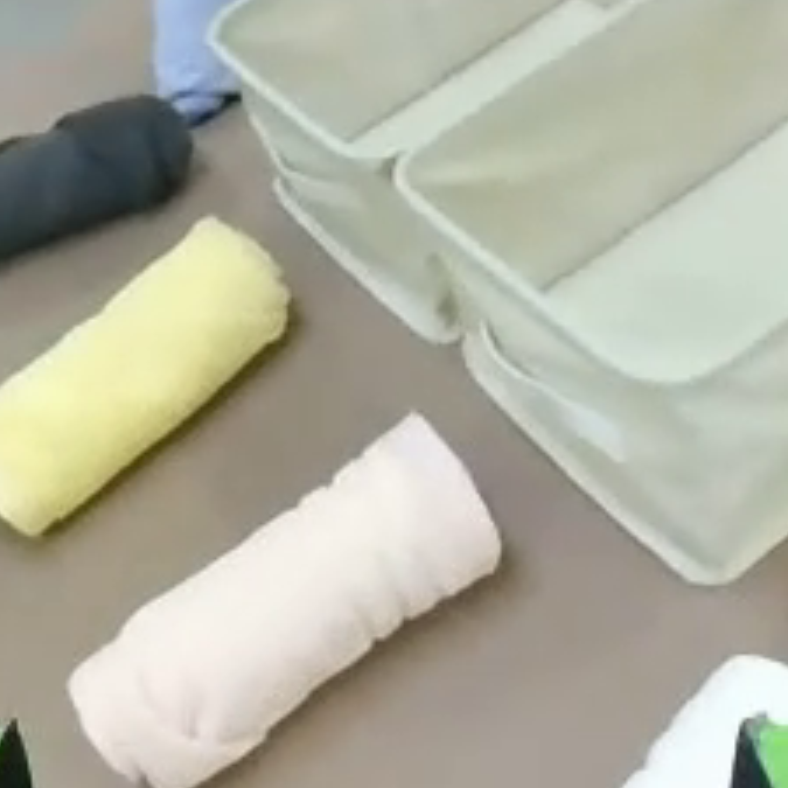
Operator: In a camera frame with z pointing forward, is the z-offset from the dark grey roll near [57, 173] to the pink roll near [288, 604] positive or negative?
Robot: negative
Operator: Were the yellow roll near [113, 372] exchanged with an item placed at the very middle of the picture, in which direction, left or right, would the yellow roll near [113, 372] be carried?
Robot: right
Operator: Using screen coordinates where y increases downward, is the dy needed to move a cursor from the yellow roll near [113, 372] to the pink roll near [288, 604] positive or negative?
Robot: positive
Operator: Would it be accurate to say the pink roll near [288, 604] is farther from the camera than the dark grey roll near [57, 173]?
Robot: no
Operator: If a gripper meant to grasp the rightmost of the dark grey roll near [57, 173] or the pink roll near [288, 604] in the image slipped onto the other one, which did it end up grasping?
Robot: the dark grey roll
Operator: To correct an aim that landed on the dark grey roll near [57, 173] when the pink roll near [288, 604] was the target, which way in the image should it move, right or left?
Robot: right
